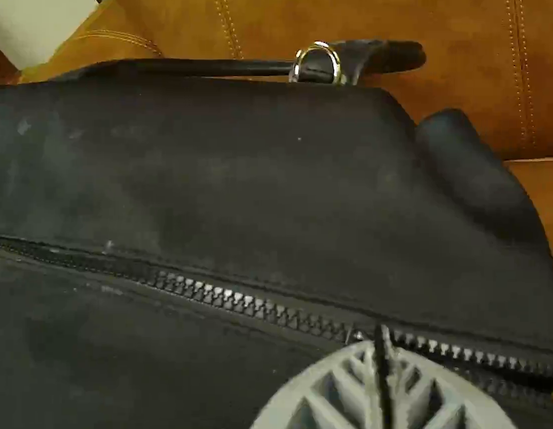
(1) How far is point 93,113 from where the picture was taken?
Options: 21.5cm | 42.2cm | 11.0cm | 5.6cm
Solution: 21.5cm
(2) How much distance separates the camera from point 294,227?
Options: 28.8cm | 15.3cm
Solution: 15.3cm
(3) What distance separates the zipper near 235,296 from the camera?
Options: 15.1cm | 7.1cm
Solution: 15.1cm
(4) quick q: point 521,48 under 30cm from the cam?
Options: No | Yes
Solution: No
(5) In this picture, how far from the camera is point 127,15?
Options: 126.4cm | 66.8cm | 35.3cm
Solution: 66.8cm
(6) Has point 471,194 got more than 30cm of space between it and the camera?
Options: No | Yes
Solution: No
